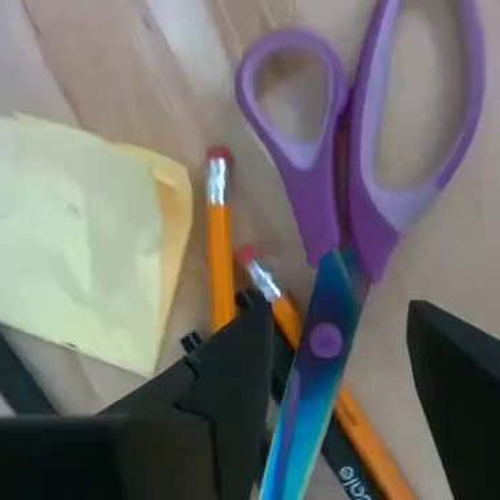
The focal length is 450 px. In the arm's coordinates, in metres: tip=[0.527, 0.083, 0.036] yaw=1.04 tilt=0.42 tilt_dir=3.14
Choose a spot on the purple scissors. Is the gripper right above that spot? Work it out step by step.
Purple scissors: pixel (350, 182)
Where the gripper would land: (360, 310)
Offset right in the picture: about -0.003 m
Offset up in the picture: about 0.039 m
Picture right, in the arm's axes = (cos(yaw), sin(yaw)) = (cos(1.04), sin(1.04)) = (0.506, 0.862)
Picture up, in the arm's axes = (-sin(yaw), cos(yaw)) = (-0.862, 0.506)
Move = offset right * picture right + offset up * picture up = -0.003 * (0.506, 0.862) + 0.039 * (-0.862, 0.506) = (-0.035, 0.017) m
New position = tip + move = (0.527, 0.083) + (-0.035, 0.017) = (0.492, 0.100) m
Length of the move = sqrt((-0.035)^2 + 0.017^2) = 0.039 m
Lined up (within 0.02 m)? 0.039 >= 0.02, so no
